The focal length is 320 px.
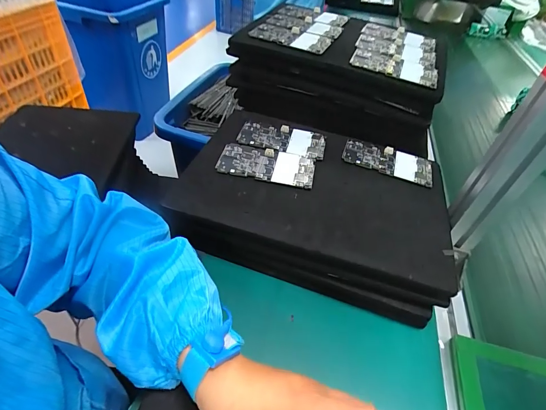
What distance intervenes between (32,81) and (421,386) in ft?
3.629

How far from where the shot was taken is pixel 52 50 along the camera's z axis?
2.849 feet

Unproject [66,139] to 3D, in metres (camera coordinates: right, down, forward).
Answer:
(-0.405, -0.130, 0.625)

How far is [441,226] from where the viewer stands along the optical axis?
397mm

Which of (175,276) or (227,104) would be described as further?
(227,104)

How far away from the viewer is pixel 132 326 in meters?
0.255

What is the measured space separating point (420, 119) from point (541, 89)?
202mm

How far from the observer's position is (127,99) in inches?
59.69

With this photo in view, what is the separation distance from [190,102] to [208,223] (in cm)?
58.8

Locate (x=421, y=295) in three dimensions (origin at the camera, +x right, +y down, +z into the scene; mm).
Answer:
(162, 99, 347)

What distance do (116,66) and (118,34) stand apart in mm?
168

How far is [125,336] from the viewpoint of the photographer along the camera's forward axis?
253mm

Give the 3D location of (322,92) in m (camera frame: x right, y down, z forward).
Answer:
(0.080, -0.182, 0.512)

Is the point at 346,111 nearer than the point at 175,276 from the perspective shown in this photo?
No

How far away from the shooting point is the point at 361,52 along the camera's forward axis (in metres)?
0.506

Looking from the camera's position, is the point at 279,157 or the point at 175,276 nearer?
the point at 175,276

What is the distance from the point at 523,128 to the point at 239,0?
2113 millimetres

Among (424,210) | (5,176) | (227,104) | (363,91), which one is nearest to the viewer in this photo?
(5,176)

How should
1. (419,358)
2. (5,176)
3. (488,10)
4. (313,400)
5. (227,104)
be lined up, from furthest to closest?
(488,10)
(227,104)
(419,358)
(5,176)
(313,400)

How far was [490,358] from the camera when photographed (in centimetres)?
33.8

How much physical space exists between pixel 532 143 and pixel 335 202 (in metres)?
0.205

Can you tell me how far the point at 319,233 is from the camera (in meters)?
0.370

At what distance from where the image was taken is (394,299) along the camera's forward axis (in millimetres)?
360
